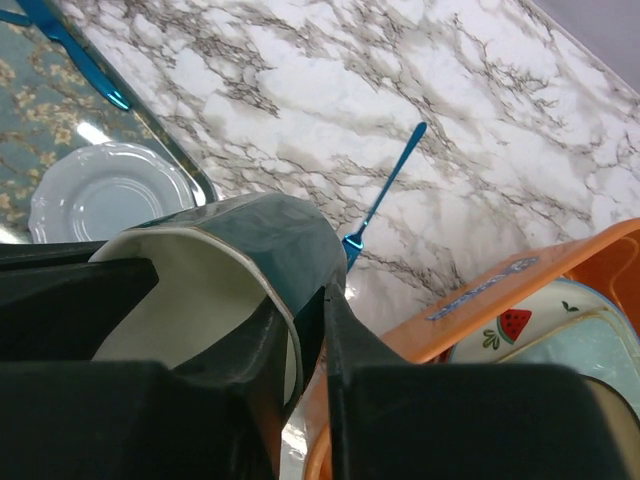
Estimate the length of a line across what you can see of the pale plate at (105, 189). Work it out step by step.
True size ≈ 13.6 cm
Edge pixels: (29, 218), (170, 164)
Size in the image = √((170 − 29)² + (218 − 164)²) = 151 px
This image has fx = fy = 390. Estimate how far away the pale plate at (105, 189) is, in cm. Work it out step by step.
Distance from the camera = focal length × true size / size in the image = 390 × 13.6 / 151 = 35.1 cm
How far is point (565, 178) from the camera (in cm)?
49.1
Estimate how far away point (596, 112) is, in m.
0.51
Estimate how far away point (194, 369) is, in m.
0.07
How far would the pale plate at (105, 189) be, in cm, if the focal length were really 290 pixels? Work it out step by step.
Distance from the camera = focal length × true size / size in the image = 290 × 13.6 / 151 = 26.1 cm
